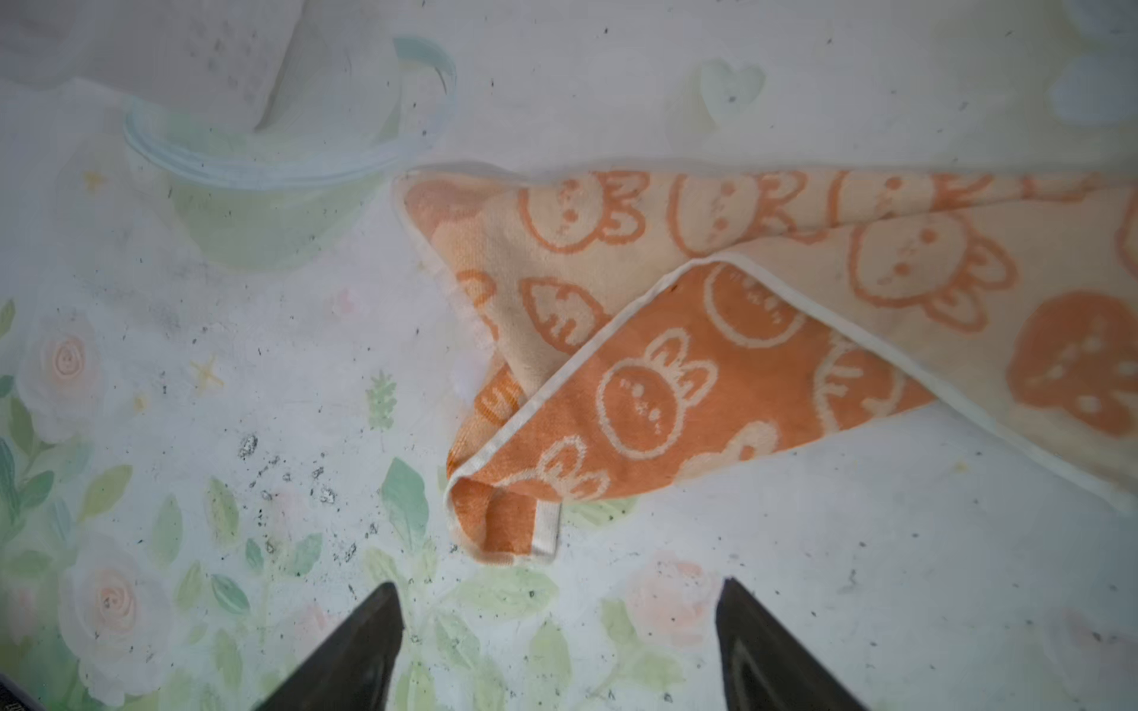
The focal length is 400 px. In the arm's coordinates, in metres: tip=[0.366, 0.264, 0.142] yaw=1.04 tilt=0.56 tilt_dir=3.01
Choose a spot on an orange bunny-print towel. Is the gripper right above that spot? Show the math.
Orange bunny-print towel: at (709, 319)
Spot straight below the gripper: (605, 493)
Error right in the image ≈ 0.053 m
Error up in the image ≈ 0.083 m
Image right, in the arm's axes = (cos(yaw), sin(yaw)) = (cos(1.04), sin(1.04)) = (0.506, 0.862)
Image up, in the arm's axes = (-sin(yaw), cos(yaw)) = (-0.862, 0.506)
Move = error right * image right + error up * image up = 0.053 * (0.506, 0.862) + 0.083 * (-0.862, 0.506) = (-0.045, 0.088) m
Goal = tip + move = (0.366, 0.264) + (-0.045, 0.088) = (0.321, 0.352) m
Distance to move = sqrt((-0.045)^2 + 0.088^2) = 0.099 m
Lined up (within 0.02 m)? 0.099 >= 0.02, so no
